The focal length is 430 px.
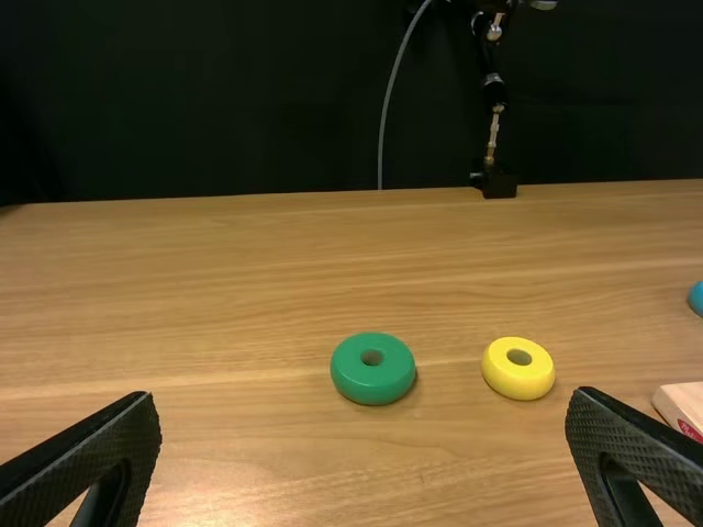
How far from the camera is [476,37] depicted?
0.513 metres

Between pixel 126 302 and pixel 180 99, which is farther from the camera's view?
pixel 180 99

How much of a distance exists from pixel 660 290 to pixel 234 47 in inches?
23.06

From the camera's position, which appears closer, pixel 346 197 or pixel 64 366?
pixel 64 366

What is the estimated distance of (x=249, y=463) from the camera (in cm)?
24.4

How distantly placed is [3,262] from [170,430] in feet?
1.052

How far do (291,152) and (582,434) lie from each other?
0.637 m

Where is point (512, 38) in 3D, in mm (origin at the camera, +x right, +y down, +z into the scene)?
(231, -328, 627)

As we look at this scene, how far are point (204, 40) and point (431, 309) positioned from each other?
48.2cm

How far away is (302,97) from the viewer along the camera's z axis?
24.67 inches

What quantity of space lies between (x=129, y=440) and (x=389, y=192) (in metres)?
0.558

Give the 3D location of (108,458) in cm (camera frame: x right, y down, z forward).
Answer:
(-3.8, 3.0, 6.5)

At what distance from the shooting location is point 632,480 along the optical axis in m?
0.065

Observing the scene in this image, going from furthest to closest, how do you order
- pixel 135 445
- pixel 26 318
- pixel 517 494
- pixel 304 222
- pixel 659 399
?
pixel 304 222 → pixel 26 318 → pixel 659 399 → pixel 517 494 → pixel 135 445

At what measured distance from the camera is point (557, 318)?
361 millimetres

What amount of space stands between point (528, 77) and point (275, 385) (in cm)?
60.8

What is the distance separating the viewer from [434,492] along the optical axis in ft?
0.751

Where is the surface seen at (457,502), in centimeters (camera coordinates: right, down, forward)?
(5.4, 12.7, 22.4)

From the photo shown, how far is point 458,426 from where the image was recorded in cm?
26.7

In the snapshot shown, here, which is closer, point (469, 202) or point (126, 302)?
point (126, 302)

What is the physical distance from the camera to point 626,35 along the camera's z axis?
0.636 meters

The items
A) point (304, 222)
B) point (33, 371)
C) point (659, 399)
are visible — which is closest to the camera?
point (659, 399)

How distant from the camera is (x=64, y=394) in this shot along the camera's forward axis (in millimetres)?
287
